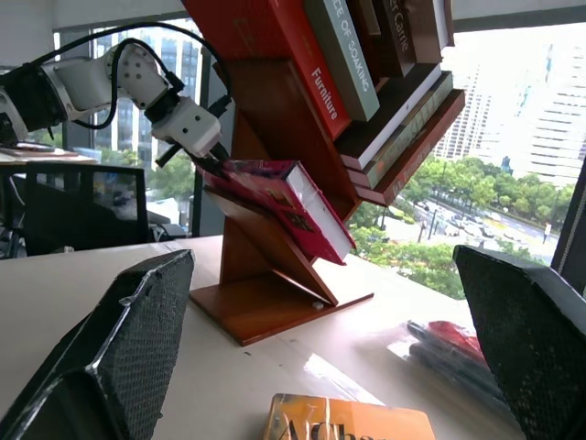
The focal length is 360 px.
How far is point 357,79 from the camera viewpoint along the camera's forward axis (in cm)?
40.9

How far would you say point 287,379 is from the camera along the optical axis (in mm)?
394

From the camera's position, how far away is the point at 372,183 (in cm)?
46.9

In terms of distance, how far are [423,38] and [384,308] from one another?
39.6 centimetres

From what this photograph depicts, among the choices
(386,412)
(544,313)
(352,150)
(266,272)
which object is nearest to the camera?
(544,313)

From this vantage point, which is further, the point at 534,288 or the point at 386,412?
the point at 386,412

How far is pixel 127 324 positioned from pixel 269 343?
41.4 centimetres

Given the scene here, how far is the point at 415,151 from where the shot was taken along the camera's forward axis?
1.557 ft

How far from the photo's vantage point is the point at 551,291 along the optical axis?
0.215 ft

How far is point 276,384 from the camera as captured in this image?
383mm

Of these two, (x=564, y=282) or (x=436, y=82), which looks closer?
(x=564, y=282)

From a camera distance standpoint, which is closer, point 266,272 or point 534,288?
point 534,288

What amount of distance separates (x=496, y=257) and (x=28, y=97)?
44.7 cm

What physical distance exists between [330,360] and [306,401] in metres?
0.124

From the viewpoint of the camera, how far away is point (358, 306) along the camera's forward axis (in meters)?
0.581

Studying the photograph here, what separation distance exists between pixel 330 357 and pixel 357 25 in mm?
410

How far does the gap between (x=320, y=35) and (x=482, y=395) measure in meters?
0.424

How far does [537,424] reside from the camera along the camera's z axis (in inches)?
2.66

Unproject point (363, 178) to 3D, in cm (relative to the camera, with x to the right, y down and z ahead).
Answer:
(9.8, -5.4, 46.8)

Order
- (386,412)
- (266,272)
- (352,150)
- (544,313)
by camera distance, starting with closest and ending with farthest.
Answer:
1. (544,313)
2. (386,412)
3. (352,150)
4. (266,272)

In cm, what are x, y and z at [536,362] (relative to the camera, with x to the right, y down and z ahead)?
(4.7, 2.7, 6.7)

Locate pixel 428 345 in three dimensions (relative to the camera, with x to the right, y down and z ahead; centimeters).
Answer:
(17.1, 15.1, 43.3)

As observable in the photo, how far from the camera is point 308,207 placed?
372mm
